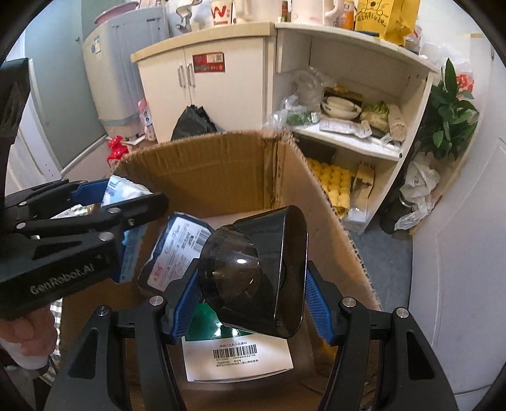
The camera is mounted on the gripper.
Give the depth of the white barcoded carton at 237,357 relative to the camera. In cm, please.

about 12.7 centimetres

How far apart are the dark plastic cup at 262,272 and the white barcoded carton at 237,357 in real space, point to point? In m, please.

about 0.099 metres

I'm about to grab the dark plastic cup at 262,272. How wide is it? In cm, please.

about 5.9 centimetres

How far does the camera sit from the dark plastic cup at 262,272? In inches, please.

about 3.6 inches

